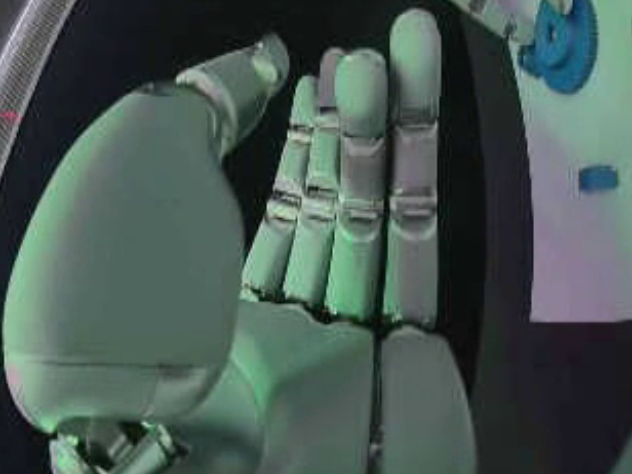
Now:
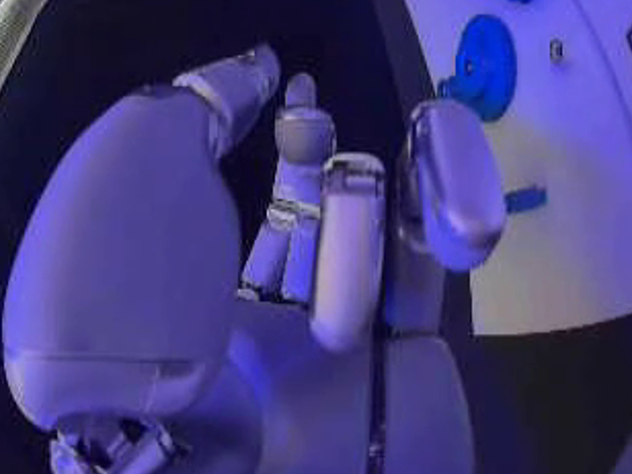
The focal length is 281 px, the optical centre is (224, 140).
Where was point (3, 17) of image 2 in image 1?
out of view
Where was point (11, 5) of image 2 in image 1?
out of view
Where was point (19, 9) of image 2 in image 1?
out of view
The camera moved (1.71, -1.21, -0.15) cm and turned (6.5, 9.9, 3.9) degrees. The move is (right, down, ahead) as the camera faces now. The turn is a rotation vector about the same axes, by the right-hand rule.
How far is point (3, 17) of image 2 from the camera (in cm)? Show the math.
Same point in image 1: out of view, so can't triangulate
Depth by eye ~ 109.9 cm
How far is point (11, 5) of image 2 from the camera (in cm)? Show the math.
Same point in image 1: out of view, so can't triangulate
Depth by eye ~ 114.3 cm
